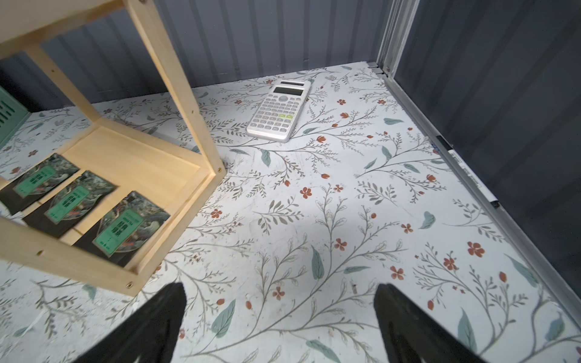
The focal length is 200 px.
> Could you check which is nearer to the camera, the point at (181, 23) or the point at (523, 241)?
The point at (523, 241).
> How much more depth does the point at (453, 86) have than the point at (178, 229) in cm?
6.1 cm.
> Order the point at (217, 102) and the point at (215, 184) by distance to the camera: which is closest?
The point at (215, 184).
